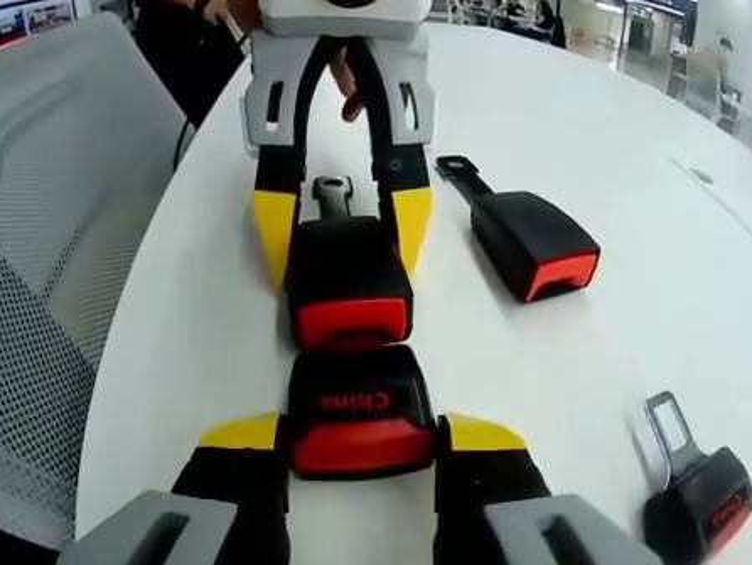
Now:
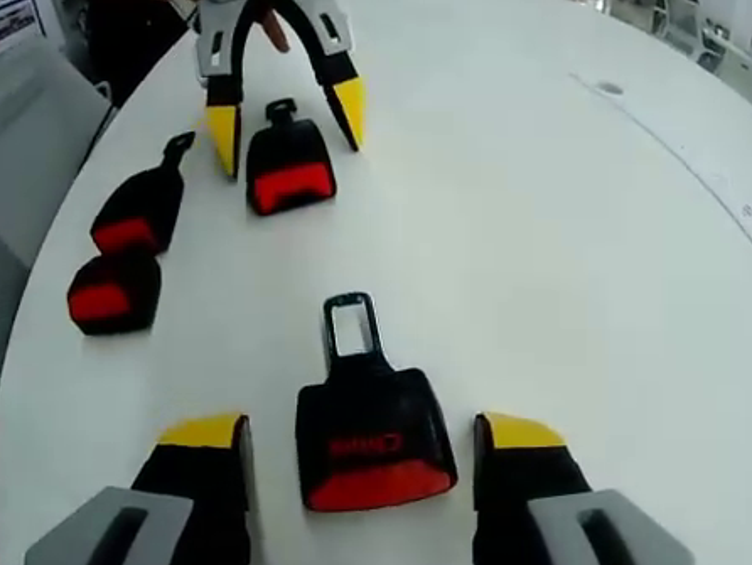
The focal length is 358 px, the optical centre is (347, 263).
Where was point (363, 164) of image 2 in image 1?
hidden
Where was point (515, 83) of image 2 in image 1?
[635, 168]
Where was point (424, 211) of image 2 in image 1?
[644, 306]
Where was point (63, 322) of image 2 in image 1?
hidden
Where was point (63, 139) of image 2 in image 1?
[135, 149]
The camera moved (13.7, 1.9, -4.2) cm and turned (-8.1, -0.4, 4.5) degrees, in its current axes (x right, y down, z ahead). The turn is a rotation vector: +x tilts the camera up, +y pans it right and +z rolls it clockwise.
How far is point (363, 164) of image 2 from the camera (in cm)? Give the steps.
In image 1: hidden, so can't triangulate
Estimated depth ≈ 23.7 cm
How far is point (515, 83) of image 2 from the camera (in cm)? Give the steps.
In image 1: (635, 168)
Lens distortion: too large to triangulate
Estimated depth ≈ 31.5 cm
